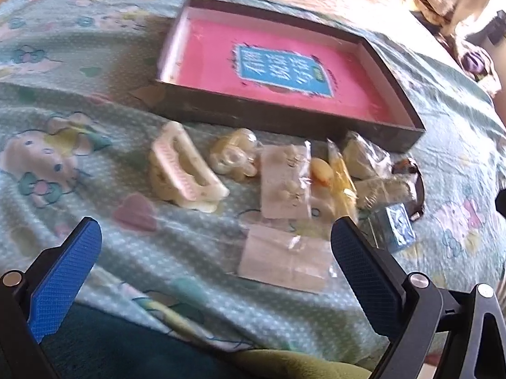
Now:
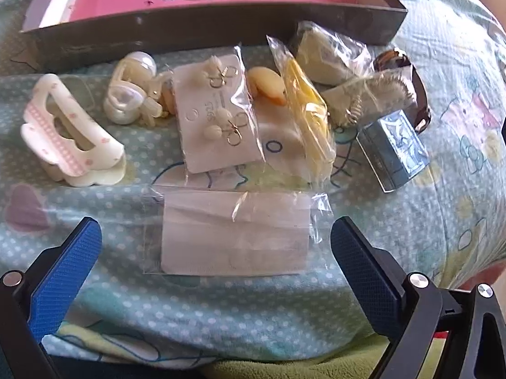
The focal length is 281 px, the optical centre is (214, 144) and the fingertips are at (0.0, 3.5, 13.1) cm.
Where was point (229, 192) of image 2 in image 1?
[289, 233]
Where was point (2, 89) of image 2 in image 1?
[124, 116]
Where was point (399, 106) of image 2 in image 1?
[402, 200]
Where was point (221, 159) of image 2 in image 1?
[284, 212]
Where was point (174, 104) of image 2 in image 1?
[259, 170]
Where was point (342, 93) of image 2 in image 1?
[365, 185]
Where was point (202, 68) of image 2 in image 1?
[283, 150]
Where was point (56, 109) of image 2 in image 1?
[178, 149]
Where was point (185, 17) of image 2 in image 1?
[274, 110]
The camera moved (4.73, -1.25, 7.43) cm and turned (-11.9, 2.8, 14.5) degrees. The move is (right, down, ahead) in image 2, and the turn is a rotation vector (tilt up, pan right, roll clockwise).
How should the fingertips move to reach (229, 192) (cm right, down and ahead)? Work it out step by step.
In image 1: (289, 233)
Lens distortion: too large to triangulate
Estimated depth ≈ 12.7 cm
Right of the camera = (x − centre x) × depth ÷ focal length = (229 − 214) × 12.7 ÷ 281 = 0.7 cm
Down from the camera = (y − centre y) × depth ÷ focal length = (192 − 144) × 12.7 ÷ 281 = 2.2 cm
Offset = (right, down, depth) − fingertips = (0.7, 2.2, 12.7) − (0.0, 3.5, 13.1) = (0.7, -1.3, -0.4) cm
Is that point where the fingertips would close? maybe
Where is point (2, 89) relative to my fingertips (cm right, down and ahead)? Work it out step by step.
In image 1: (124, 116)
Lens distortion: too large to triangulate
Estimated depth ≈ 15.4 cm
Right of the camera ≈ -15.0 cm
Down from the camera ≈ -3.9 cm
Offset = (right, down, depth) − fingertips = (-15.0, -3.9, 15.4) − (0.0, 3.5, 13.1) = (-15.0, -7.4, 2.3) cm
Is that point where the fingertips would close? no
